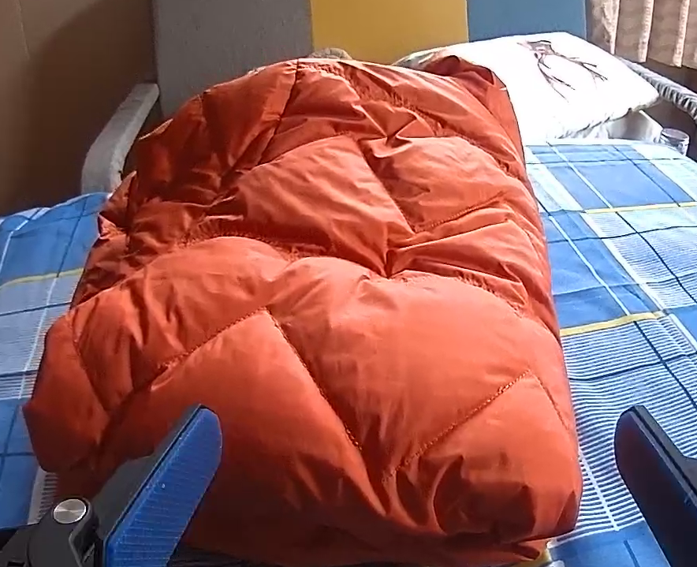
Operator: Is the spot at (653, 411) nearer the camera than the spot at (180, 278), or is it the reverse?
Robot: spot at (180, 278)
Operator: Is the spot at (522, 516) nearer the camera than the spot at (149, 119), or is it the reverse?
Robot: spot at (522, 516)
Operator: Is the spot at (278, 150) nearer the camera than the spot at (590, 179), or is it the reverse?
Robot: spot at (278, 150)
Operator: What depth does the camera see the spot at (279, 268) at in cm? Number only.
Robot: 20.1
